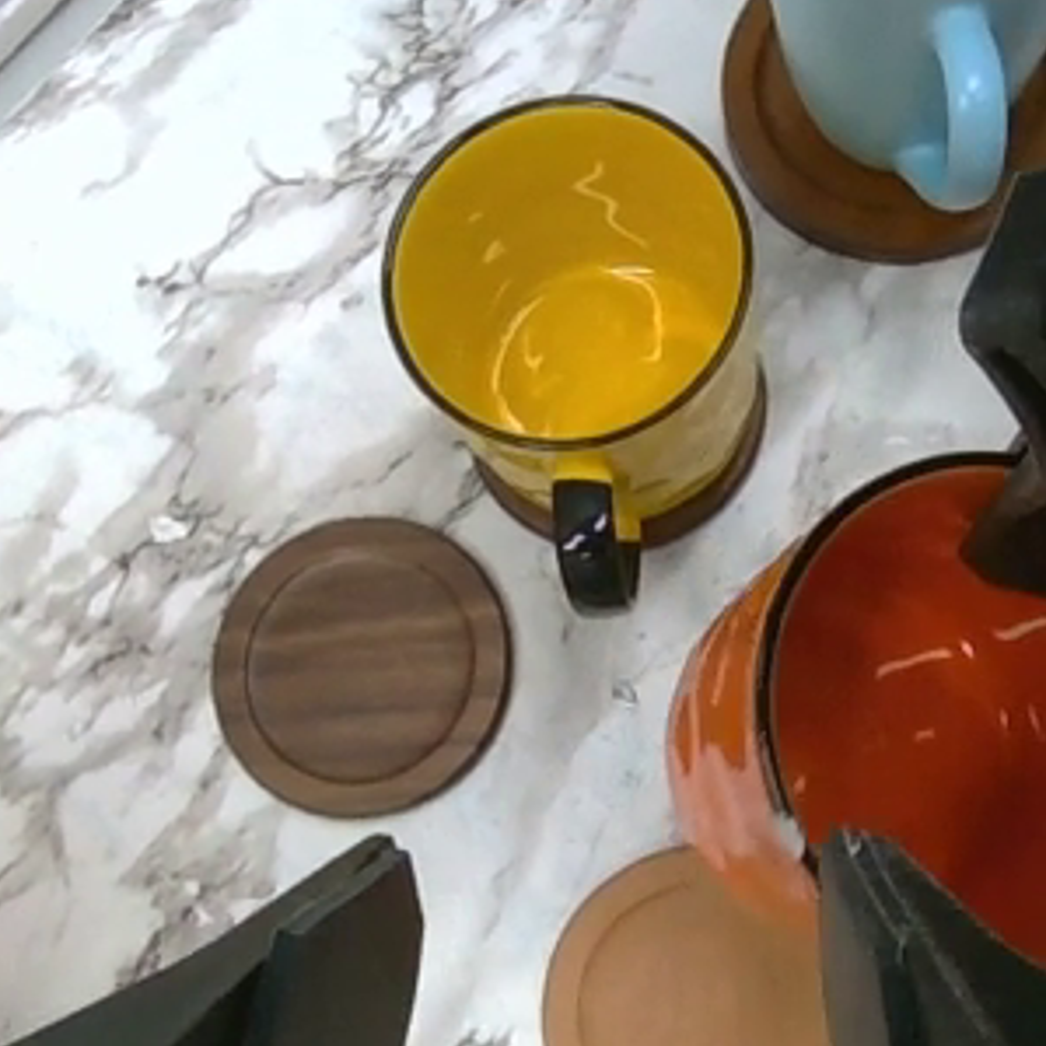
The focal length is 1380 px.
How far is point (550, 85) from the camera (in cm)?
43.5
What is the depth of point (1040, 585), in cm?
23.9
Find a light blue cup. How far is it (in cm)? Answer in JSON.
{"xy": [897, 33], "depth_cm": 32.7}
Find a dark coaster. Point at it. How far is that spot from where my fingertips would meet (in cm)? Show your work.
Where the fingertips would meet: pixel (614, 864), depth ≈ 14.9 cm
Dark coaster: pixel (362, 666), depth ≈ 40.1 cm
Forward = object depth − fingertip depth = 40.1 − 14.9 = 25.2 cm
Right of the fingertips ≈ -8.6 cm
Down from the fingertips ≈ -2.7 cm
Total distance = √(forward² + right² + down²) = √(25.2² + (-8.6)² + (-2.7)²) = 26.8 cm
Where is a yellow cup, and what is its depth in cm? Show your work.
Position in the image: (578, 274)
Opposite edges: (466, 130), (726, 498)
Apparent span = √((726 − 466)² + (498 − 130)²) = 451 px
Physical span ≈ 12.4 cm
Depth = focal length × physical span / apparent span = 1380 × 12.4 / 451 = 37.9 cm
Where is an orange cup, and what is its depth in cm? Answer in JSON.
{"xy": [998, 715], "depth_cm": 28.8}
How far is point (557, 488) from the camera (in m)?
0.324
